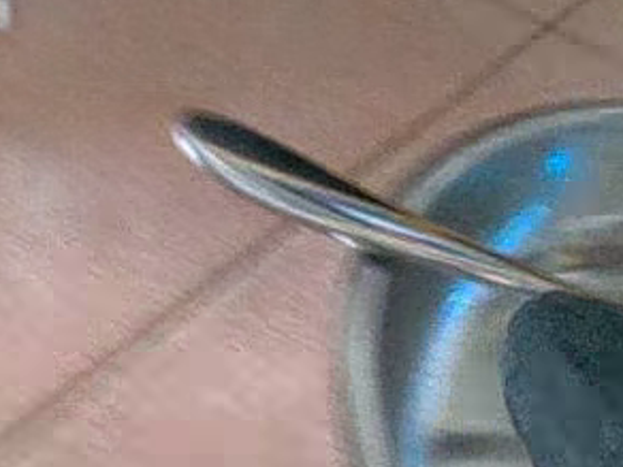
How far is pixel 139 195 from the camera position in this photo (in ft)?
0.601

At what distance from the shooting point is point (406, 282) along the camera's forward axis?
16.2 centimetres

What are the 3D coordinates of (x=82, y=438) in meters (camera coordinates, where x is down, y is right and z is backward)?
(0.035, -0.039, -0.140)

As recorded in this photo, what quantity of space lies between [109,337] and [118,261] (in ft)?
0.064

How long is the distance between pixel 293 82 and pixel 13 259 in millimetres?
92

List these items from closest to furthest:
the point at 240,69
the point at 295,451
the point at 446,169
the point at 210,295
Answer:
the point at 295,451 < the point at 210,295 < the point at 446,169 < the point at 240,69

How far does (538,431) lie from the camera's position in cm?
9.8

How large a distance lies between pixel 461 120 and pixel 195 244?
86mm

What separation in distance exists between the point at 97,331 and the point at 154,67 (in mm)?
84

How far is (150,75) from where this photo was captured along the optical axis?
0.697ft

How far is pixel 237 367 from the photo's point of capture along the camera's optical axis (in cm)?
15.7

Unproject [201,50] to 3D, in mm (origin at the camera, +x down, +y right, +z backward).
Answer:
(-47, -29, -225)

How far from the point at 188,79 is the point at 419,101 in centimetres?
6.0

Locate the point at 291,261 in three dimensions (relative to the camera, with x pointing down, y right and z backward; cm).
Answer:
(0.6, -0.5, -18.0)

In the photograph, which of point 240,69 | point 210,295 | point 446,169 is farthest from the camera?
point 240,69

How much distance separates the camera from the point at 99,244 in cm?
17.1

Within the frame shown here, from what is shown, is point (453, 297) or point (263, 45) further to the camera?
point (263, 45)

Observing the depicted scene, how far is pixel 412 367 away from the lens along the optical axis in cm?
16.0

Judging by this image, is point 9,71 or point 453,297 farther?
point 9,71

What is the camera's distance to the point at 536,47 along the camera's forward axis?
26.3 cm

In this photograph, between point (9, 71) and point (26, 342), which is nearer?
point (26, 342)

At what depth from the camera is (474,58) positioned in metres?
0.251

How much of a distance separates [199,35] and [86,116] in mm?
46
